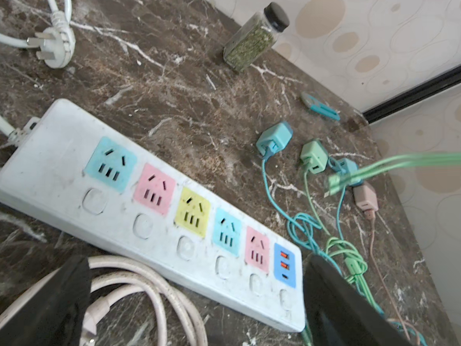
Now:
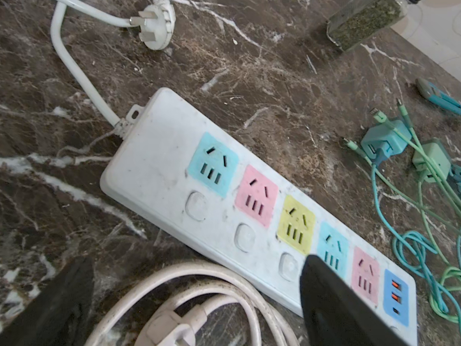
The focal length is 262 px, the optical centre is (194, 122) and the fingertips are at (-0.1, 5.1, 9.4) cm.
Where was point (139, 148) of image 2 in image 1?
[33, 153]
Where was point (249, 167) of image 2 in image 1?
[148, 165]
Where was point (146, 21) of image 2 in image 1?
[45, 42]
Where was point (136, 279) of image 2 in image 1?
[34, 282]
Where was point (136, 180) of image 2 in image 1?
[29, 181]
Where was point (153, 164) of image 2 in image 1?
[48, 166]
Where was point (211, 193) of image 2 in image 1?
[109, 189]
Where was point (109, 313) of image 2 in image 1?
out of view
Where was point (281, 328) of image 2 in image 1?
[185, 308]
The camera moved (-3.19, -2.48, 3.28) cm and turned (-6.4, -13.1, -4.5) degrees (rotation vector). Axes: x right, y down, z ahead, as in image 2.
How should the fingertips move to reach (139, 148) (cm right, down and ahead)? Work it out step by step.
In image 1: (33, 153)
Lens distortion: small
Corrected for the turn = (33, 153) rotated by (6.4, 13.1, 4.5) degrees = (106, 113)
Shift in y = 113 - 148 = -35 px
Pixels from centre = 113 - 122 = -9 px
Depth = (focal length * move down - pixels from centre * move ahead) / shift = (262 * (-2.48) - (-9) * 3.28) / (-35) = (-649.76 - (-29.52)) / (-35) = -620.24 / (-35) = 17.7 cm
Right of the camera: about -3.7 cm
Down from the camera: about 1.6 cm
From the fingertips = (right, down, depth) - fingertips = (-3.7, 1.6, 17.7) - (-0.1, 5.1, 9.4) = (-3.6, -3.5, 8.3) cm
Would the fingertips close on that exact spot? no
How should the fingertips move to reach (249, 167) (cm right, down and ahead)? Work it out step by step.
In image 1: (148, 165)
Lens distortion: small
Corrected for the turn = (148, 165) rotated by (6.4, 13.1, 4.5) degrees = (207, 134)
Shift in x = 207 - 249 = -42 px
Pixels from centre = 207 - 194 = 13 px
Depth = (focal length * move right - pixels from centre * move ahead) / shift = (262 * (-3.19) - 13 * 3.28) / (-42) = (-835.78 - 42.64) / (-42) = -878.42 / (-42) = 20.9 cm
Right of the camera: about 4.4 cm
Down from the camera: about 3.3 cm
From the fingertips = (right, down, depth) - fingertips = (4.4, 3.3, 20.9) - (-0.1, 5.1, 9.4) = (4.5, -1.8, 11.5) cm
Would the fingertips close on that exact spot? no
